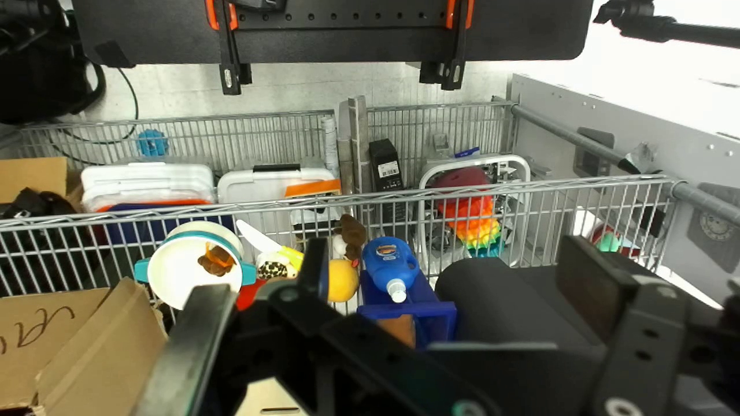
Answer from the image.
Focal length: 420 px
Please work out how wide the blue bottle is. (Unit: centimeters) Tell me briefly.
The blue bottle: about 7.1 cm.

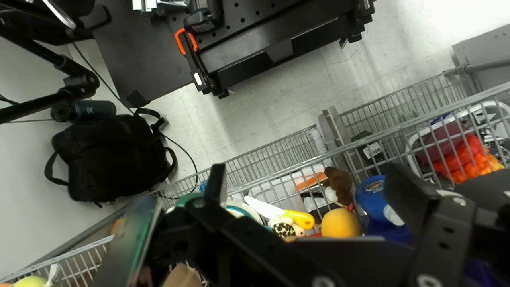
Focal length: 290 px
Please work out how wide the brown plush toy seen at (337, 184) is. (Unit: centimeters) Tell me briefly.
The brown plush toy seen at (337, 184): about 4.2 cm.

